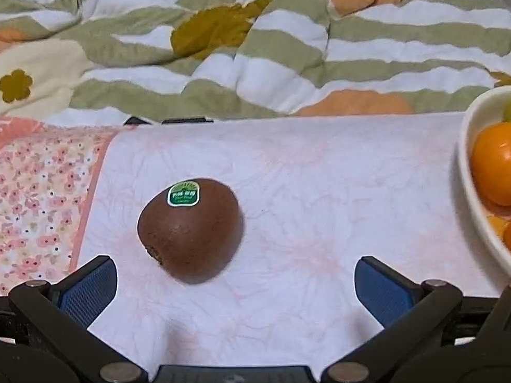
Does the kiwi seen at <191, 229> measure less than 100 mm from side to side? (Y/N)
Y
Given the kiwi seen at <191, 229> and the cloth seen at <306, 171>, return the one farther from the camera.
The cloth
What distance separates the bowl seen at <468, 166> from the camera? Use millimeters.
224 mm
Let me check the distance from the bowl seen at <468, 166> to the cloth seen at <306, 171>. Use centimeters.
11.5 cm
